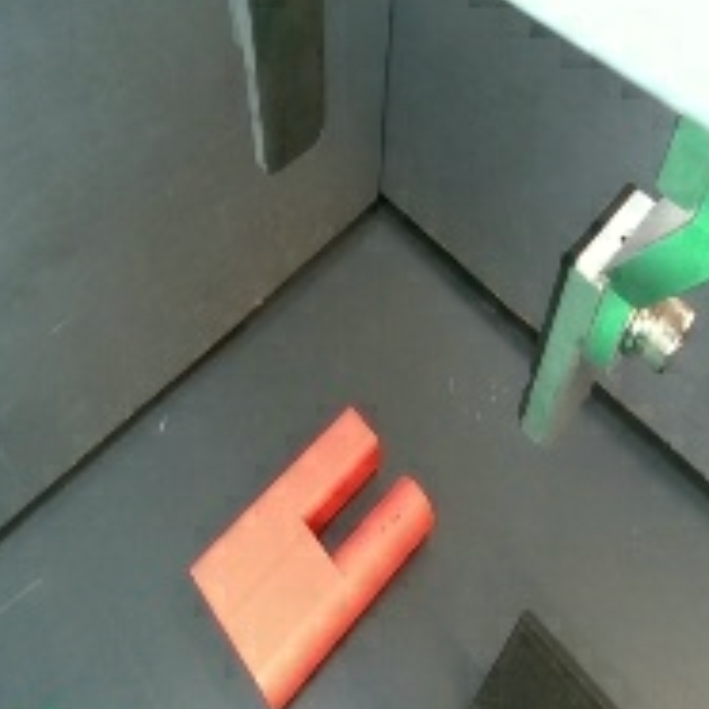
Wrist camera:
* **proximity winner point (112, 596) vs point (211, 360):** Point (112, 596)
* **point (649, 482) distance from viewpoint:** 0.31 metres
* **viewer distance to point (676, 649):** 0.27 metres
